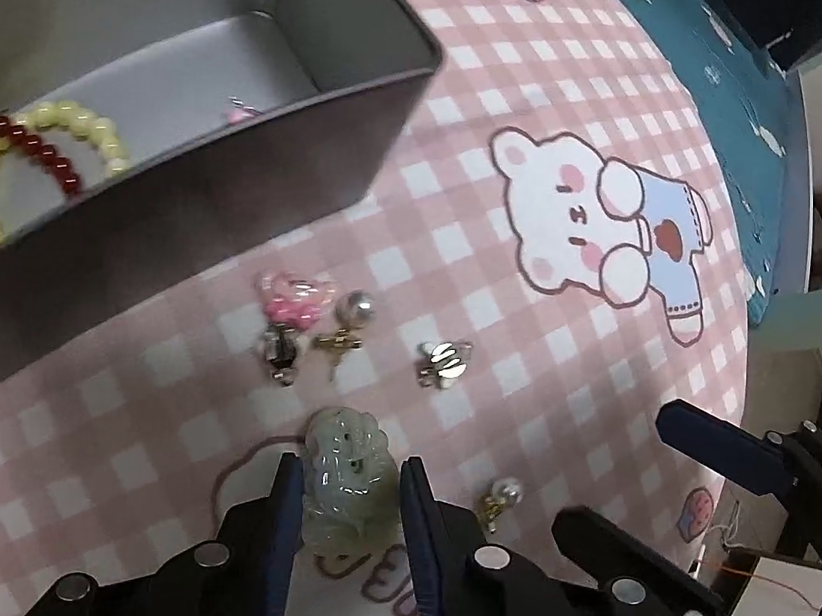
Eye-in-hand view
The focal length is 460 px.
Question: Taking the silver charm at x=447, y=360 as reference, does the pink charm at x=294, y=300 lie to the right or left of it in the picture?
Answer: left

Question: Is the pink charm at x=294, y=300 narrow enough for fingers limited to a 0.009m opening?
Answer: nope

